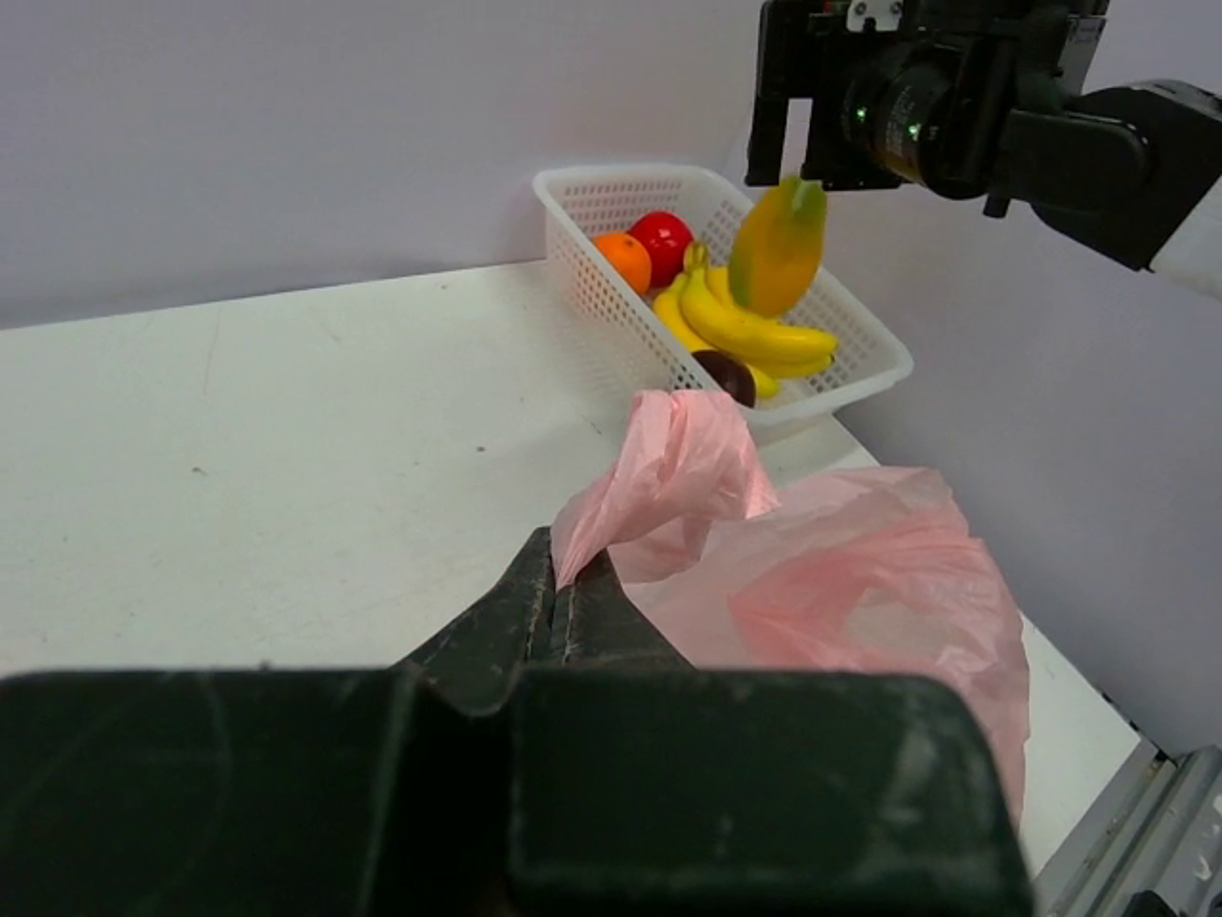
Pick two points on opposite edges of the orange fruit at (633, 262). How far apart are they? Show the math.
Physical size ≈ 6.2 cm
Edge pixels: (605, 234), (650, 278)
Apparent size = √((650 − 605)² + (278 − 234)²) = 63 px
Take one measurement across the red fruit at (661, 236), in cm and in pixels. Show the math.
Physical size ≈ 7.0 cm
Edge pixels: (651, 212), (678, 273)
Apparent size = √((678 − 651)² + (273 − 212)²) = 67 px
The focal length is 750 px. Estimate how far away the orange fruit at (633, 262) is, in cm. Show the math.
Depth = focal length × physical size / apparent size = 750 × 6.2 / 63 = 73.8 cm
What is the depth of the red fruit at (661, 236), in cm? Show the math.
Depth = focal length × physical size / apparent size = 750 × 7.0 / 67 = 78.4 cm
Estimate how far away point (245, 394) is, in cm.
57.2
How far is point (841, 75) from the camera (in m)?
0.407
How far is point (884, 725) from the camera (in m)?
0.033
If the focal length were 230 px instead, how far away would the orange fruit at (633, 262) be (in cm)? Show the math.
Depth = focal length × physical size / apparent size = 230 × 6.2 / 63 = 22.6 cm
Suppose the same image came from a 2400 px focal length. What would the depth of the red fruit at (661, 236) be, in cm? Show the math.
Depth = focal length × physical size / apparent size = 2400 × 7.0 / 67 = 250.7 cm
